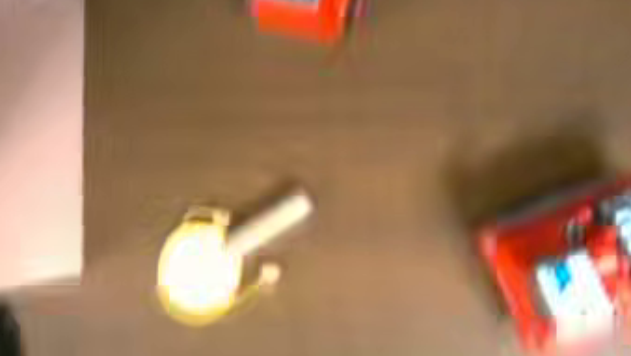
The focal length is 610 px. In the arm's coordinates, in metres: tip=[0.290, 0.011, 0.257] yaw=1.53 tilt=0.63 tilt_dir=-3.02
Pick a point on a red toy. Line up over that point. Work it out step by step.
Red toy: pixel (583, 273)
Where the gripper would land: (366, 256)
Error right in the picture ≈ 0.100 m
Error up in the picture ≈ -0.004 m
Picture right, in the arm's axes = (cos(yaw), sin(yaw)) = (cos(1.53), sin(1.53)) = (0.041, 0.999)
Picture up, in the arm's axes = (-sin(yaw), cos(yaw)) = (-0.999, 0.041)
Move = error right × picture right + error up × picture up = 0.100 × (0.041, 0.999) + (-0.004) × (-0.999, 0.041) = (0.008, 0.100) m
Goal = tip + move = (0.290, 0.011) + (0.008, 0.100) = (0.298, 0.111) m
Distance to move = √(0.008² + 0.100²) = 0.100 m
Lined up to begin with (within 0.02 m)? 0.100 ≥ 0.02, so no
